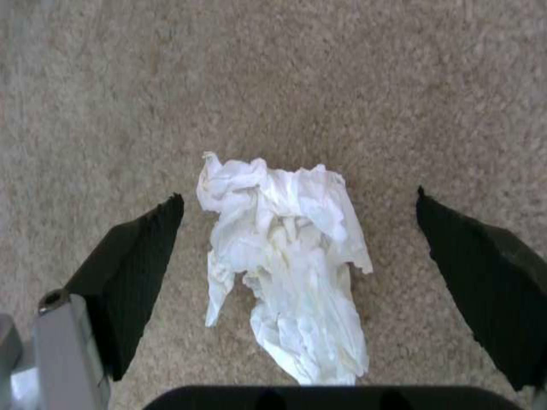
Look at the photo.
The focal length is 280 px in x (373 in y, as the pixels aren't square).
| straight-line distance the spot at pixel (47, 42) to the spot at pixel (517, 373) (millimetres) | 286 |
| the spot at pixel (1, 23) or the spot at pixel (392, 324) in front | spot at pixel (392, 324) |
| measured depth of the spot at pixel (525, 190) (millimetres) | 96 |
